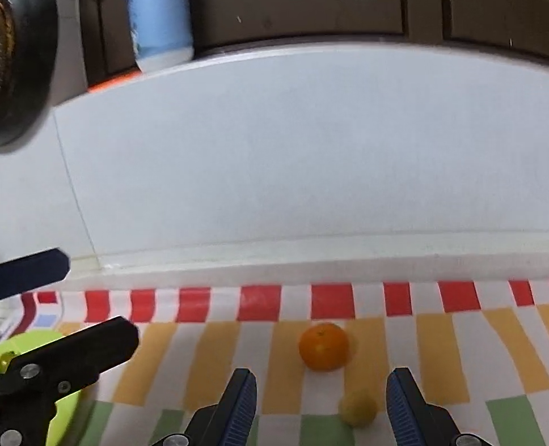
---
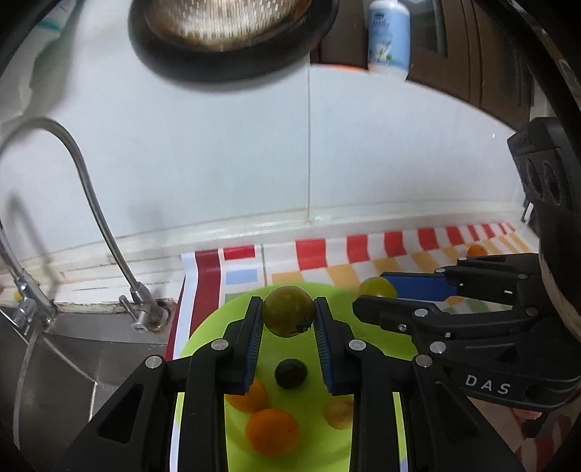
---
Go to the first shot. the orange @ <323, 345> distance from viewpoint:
10.3 inches.
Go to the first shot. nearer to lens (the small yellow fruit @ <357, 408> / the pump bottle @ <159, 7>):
The small yellow fruit.
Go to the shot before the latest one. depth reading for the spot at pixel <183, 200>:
13.9 inches.
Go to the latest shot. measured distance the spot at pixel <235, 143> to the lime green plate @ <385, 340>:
10.3 inches.
